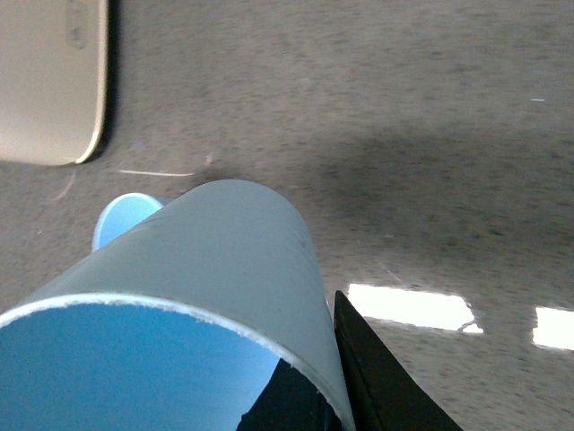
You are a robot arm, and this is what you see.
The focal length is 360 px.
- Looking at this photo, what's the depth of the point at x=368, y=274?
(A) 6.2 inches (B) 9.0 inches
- (B) 9.0 inches
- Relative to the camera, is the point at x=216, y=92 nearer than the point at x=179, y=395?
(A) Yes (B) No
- (B) No
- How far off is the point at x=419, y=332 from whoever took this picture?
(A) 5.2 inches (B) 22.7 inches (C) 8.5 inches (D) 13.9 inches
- (C) 8.5 inches
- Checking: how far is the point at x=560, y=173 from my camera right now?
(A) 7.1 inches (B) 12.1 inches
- (A) 7.1 inches
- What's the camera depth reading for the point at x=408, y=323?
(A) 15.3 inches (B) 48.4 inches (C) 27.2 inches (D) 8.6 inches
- (D) 8.6 inches
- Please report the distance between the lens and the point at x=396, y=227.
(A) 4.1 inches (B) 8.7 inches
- (B) 8.7 inches
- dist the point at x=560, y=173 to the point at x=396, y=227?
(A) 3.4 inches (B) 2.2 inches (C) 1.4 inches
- (A) 3.4 inches
